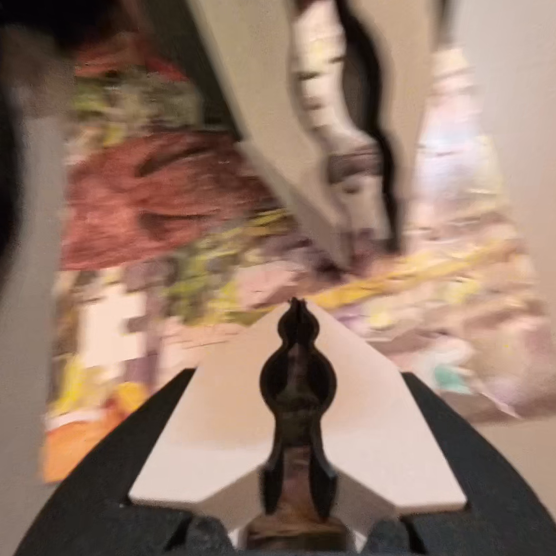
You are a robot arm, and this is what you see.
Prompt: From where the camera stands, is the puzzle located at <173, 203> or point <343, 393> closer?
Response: point <343, 393>

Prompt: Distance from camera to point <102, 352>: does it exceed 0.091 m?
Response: yes

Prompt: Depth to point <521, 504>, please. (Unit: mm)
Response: ~55 mm

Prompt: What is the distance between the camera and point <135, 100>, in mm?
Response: ~238 mm

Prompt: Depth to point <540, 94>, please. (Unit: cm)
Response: ~17.0 cm

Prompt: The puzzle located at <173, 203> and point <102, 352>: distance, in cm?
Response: ~8.3 cm

